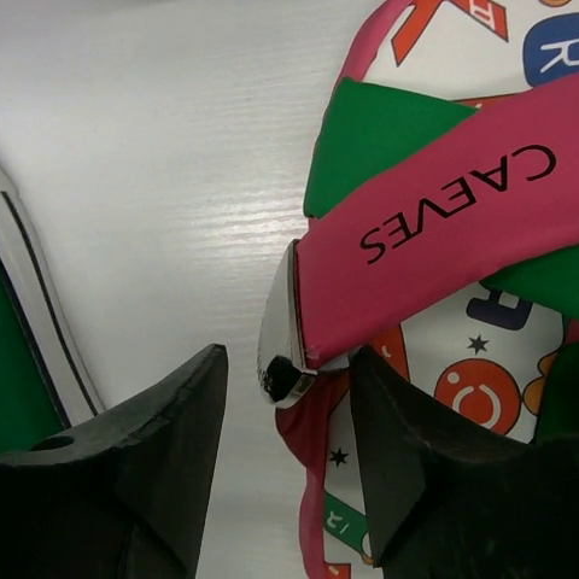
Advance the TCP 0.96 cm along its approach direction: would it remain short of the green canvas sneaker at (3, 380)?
Yep.
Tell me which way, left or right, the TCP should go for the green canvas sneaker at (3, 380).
left
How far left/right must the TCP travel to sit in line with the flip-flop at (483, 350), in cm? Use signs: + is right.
6.2
